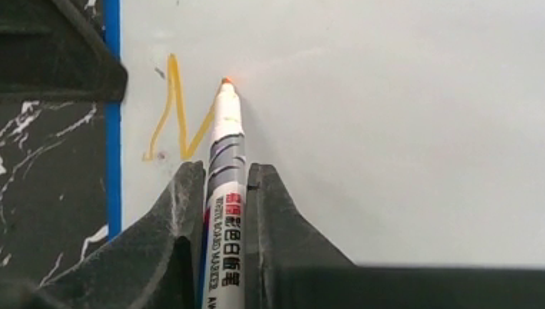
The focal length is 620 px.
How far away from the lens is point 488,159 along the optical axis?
183 mm

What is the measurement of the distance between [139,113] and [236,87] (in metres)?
0.040

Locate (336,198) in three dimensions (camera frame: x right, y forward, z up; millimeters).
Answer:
(21, 204, -14)

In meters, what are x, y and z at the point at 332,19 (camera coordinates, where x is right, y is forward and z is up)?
(0.018, 0.182, 0.040)

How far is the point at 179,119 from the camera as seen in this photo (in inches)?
8.39

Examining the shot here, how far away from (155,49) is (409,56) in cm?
8.4

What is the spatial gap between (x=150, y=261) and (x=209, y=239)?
0.96 inches

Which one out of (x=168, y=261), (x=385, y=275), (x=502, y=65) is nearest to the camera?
(x=385, y=275)

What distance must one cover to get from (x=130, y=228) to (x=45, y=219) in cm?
26.5

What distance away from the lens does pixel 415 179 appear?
192 mm

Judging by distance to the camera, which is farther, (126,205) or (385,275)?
(126,205)

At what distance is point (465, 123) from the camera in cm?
18.1

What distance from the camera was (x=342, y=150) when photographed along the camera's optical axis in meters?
0.197

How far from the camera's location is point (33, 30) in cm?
18.7

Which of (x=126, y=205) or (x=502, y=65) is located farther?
(x=126, y=205)

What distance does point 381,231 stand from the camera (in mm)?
203

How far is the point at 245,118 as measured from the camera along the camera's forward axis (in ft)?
0.665

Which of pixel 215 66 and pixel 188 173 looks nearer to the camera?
pixel 188 173

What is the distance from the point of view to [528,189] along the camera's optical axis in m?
0.182

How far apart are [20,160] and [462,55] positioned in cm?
27.8

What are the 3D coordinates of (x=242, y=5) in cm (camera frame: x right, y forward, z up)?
(-0.9, 18.9, 4.6)

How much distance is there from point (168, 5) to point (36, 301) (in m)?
0.174

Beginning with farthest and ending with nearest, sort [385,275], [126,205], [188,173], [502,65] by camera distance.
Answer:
[126,205], [502,65], [188,173], [385,275]
